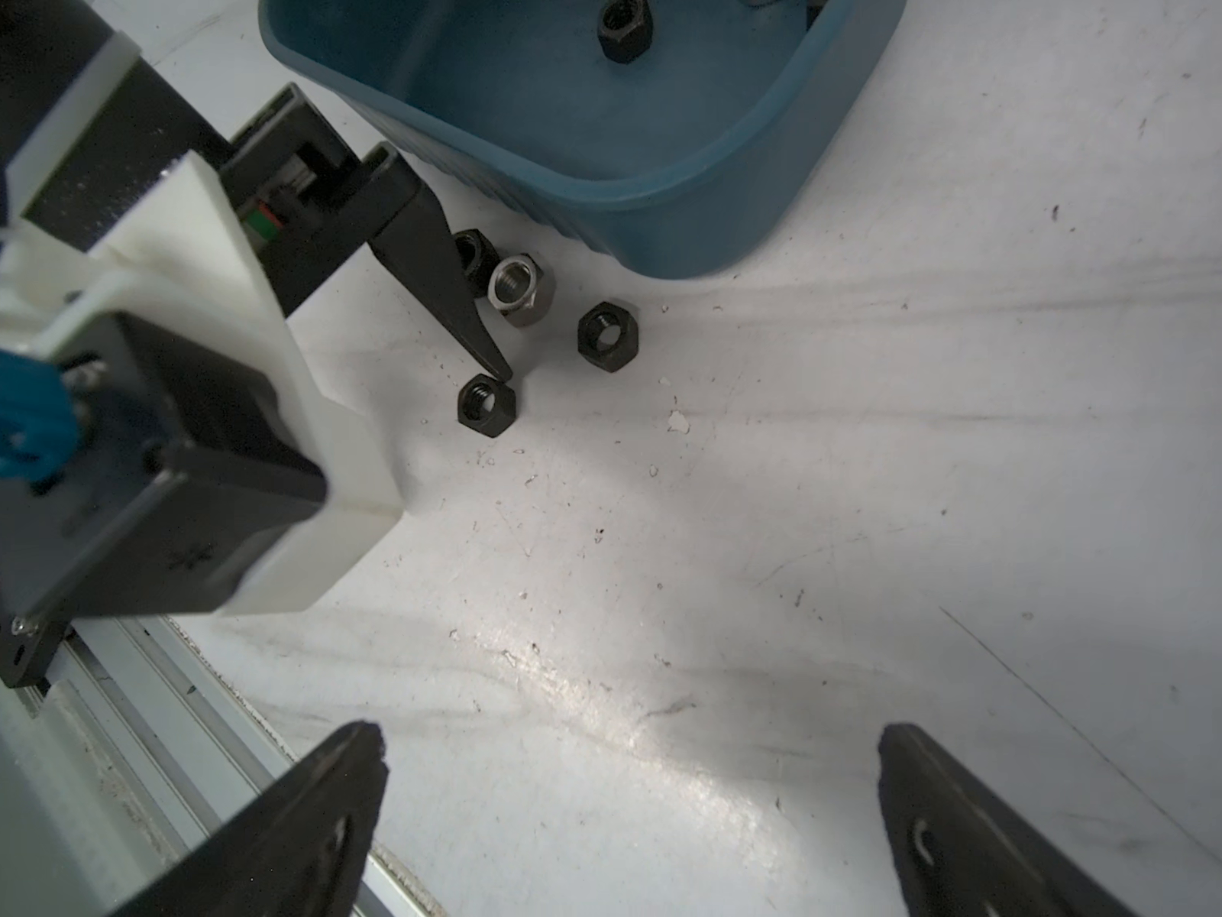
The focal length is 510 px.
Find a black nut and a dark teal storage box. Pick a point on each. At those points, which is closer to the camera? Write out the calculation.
Black nut: at (624, 31), depth ≈ 21.5 cm
Dark teal storage box: at (693, 229), depth ≈ 15.6 cm
Compare the depths: 15.6 < 21.5
Answer: dark teal storage box
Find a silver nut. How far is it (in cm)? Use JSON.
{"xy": [521, 289], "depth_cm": 21.4}
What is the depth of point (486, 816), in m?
0.18
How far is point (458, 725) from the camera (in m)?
0.19
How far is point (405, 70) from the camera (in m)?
0.27
